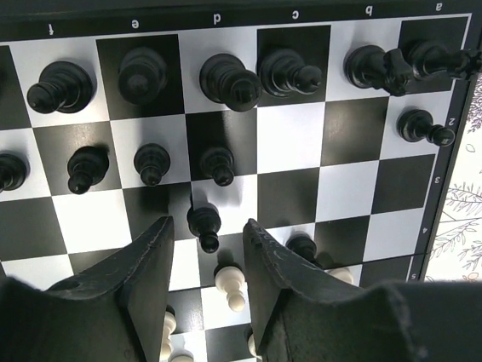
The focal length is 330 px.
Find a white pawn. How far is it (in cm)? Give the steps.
Position in the image: (230, 278)
Endpoints: (230, 267), (230, 307)
Span in pixels = 307 - 267 = 40 px
Real span ~ 2.0 cm
Depth = focal length * real span / span in pixels = 330 * 2.0 / 40 = 16.5 cm
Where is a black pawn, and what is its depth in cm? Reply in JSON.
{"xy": [152, 160], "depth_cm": 13.8}
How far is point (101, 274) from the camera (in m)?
0.081
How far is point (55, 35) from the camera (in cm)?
12.4
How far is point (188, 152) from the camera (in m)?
0.149
